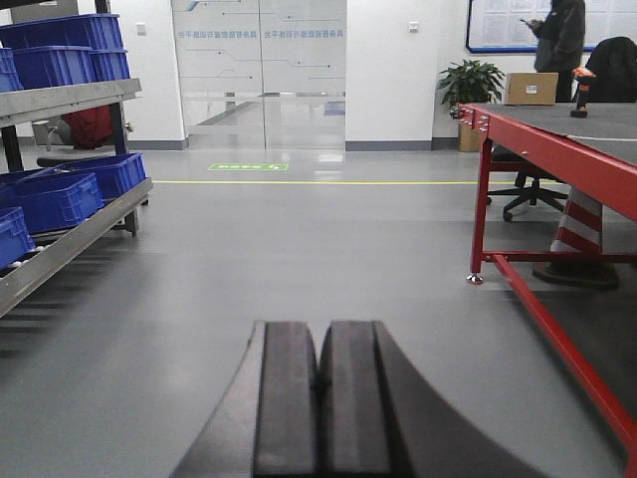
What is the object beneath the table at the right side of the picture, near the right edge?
It is a red and white striped traffic cone.
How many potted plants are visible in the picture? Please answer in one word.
One
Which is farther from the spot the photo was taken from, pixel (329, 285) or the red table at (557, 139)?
pixel (329, 285)
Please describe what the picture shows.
The picture shows an indoor workspace with a smooth grey floor, a rack of blue bins on the left, a red-framed table on the right, and white walls and glass panels in the background.
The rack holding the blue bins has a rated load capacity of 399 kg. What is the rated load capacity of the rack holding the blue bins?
The rated load capacity of the rack is 399 kg.
